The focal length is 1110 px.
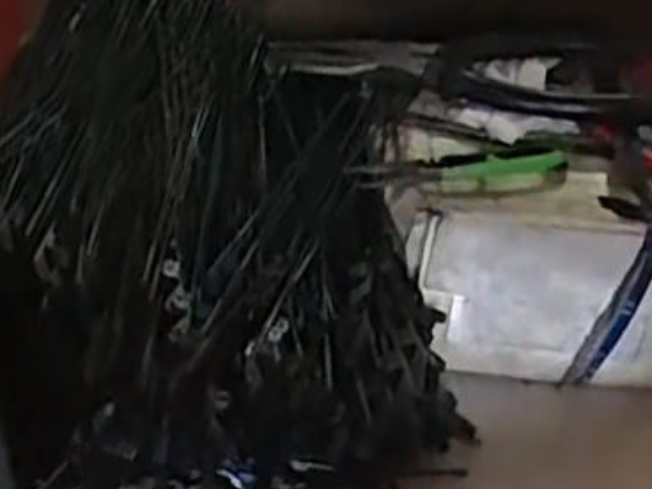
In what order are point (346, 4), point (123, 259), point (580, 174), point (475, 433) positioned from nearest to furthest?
1. point (123, 259)
2. point (475, 433)
3. point (580, 174)
4. point (346, 4)

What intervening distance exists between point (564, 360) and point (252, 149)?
15.8 cm

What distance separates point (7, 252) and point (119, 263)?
4.2cm

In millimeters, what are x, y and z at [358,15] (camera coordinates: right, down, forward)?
(17, -118, 571)

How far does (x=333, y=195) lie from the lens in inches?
18.27

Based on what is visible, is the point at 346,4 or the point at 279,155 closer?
the point at 279,155

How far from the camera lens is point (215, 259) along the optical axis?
1.411ft

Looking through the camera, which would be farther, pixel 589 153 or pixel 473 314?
pixel 589 153

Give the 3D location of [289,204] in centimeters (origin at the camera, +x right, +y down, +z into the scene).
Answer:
(-1.5, -1.7, 46.0)

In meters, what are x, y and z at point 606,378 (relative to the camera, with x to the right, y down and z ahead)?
(0.116, 0.056, 0.468)

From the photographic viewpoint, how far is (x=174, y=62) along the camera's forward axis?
0.497 metres

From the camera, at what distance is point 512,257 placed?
43.2 centimetres

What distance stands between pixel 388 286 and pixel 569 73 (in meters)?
0.177

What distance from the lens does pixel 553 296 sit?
438 mm

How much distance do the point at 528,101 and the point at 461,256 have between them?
0.111 metres

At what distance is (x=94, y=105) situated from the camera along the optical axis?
46.4cm

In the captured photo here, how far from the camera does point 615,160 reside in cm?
50.4

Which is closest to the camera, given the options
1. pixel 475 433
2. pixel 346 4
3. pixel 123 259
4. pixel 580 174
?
pixel 123 259

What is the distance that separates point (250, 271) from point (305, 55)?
14.1 cm

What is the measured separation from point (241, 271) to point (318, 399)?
6.4 cm

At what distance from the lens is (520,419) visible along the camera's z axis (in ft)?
1.494

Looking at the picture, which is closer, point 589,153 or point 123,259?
point 123,259

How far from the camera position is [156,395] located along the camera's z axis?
376 millimetres
